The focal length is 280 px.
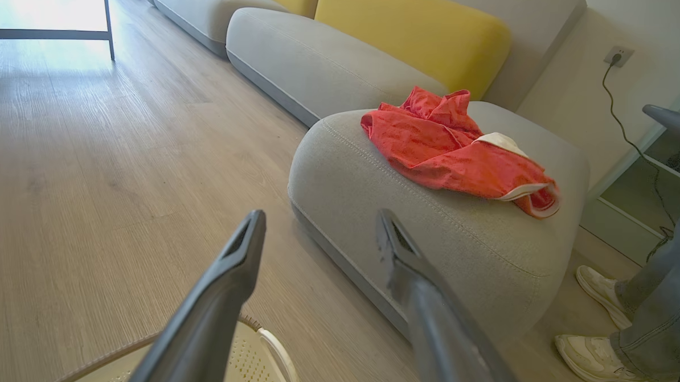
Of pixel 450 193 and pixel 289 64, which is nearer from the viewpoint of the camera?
pixel 450 193

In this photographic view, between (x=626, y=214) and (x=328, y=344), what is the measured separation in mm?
1474

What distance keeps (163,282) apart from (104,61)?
4.088 feet

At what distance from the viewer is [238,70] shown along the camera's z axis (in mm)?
1515

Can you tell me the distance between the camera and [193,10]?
5.339 ft

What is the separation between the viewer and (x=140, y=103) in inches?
41.04

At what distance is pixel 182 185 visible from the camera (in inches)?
31.23

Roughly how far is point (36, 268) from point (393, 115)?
2.517ft

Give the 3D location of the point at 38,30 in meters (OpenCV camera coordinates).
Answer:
(-1.174, -0.625, 0.954)

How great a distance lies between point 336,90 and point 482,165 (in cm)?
72.0

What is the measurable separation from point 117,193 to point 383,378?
2.573 ft

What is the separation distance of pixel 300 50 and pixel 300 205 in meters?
0.777

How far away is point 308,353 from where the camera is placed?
22.12 inches

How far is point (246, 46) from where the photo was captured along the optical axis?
138.3 centimetres

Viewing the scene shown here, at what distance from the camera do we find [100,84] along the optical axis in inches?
41.50

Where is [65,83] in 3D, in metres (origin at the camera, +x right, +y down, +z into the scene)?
(-1.064, -0.417, 0.986)

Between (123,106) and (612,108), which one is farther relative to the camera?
(612,108)

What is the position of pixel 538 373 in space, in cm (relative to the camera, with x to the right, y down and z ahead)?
(48.7, 45.0, 69.1)

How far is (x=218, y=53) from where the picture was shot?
5.345 ft

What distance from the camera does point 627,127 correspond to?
53.17 inches

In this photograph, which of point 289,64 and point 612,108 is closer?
point 289,64

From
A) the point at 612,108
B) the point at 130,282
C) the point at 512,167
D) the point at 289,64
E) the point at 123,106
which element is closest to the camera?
the point at 512,167

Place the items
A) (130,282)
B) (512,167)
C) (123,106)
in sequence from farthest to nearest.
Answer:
(123,106)
(130,282)
(512,167)
